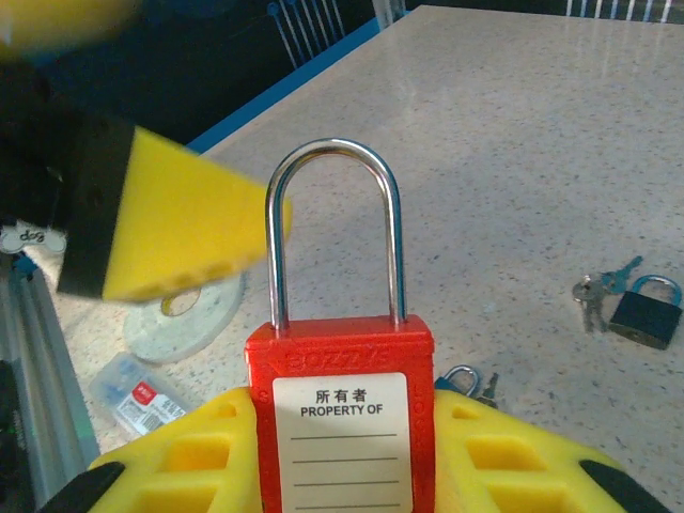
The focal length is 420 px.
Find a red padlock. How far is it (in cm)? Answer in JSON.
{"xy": [343, 394], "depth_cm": 8.2}
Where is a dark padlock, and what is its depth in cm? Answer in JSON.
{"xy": [647, 321], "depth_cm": 25.1}
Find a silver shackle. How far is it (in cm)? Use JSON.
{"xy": [312, 150], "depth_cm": 9.0}
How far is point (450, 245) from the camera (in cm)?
35.0
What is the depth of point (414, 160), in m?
0.438
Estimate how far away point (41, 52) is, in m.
0.491
